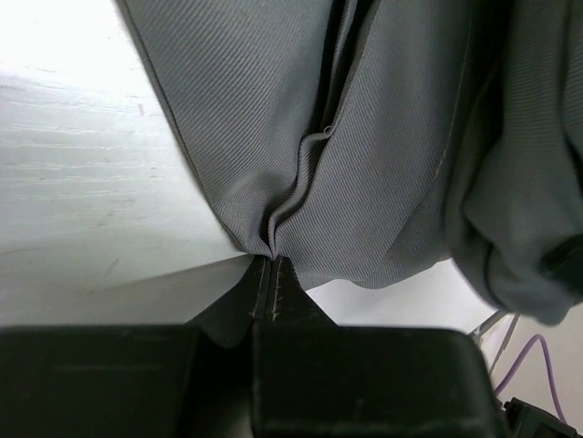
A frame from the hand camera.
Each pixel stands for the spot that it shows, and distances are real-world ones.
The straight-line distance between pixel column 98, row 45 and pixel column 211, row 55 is 1 inch.
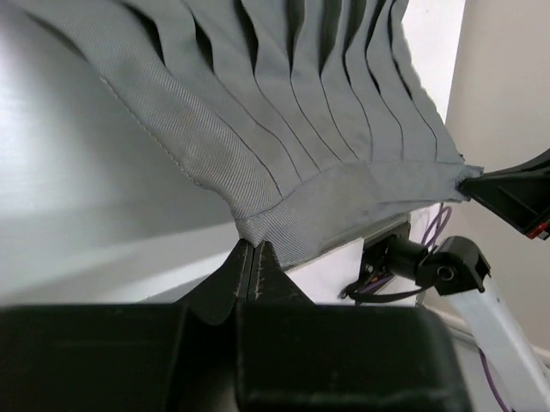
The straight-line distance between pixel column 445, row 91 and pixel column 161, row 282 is 25 inches.
